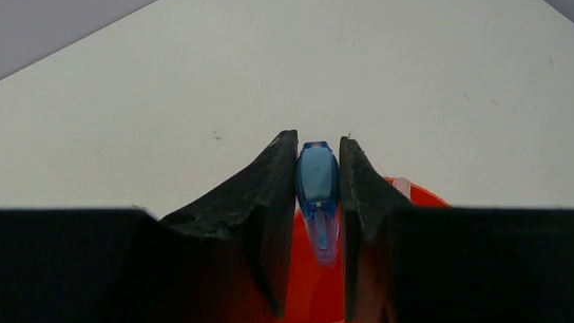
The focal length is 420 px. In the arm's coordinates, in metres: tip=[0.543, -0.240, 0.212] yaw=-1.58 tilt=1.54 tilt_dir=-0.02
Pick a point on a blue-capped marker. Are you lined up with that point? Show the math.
Blue-capped marker: at (317, 178)
Going straight down, the gripper lands at: (246, 278)
Error right in the picture ~ -0.003 m
Error up in the picture ~ -0.018 m (measured parallel to the ground, though from here the point appears above the landing spot)
Picture right, in the arm's axes = (cos(yaw), sin(yaw)) = (cos(-1.58), sin(-1.58)) = (-0.009, -1.000)
Picture up, in the arm's axes = (-sin(yaw), cos(yaw)) = (1.000, -0.009)
Move = error right * picture right + error up * picture up = -0.003 * (-0.009, -1.000) + (-0.018) * (1.000, -0.009) = (-0.018, 0.003) m
Target = tip + move = (0.543, -0.240) + (-0.018, 0.003) = (0.525, -0.237) m
Length of the move = sqrt((-0.018)**2 + 0.003**2) = 0.018 m
Lined up (within 0.02 m)? 0.018 < 0.02, so yes
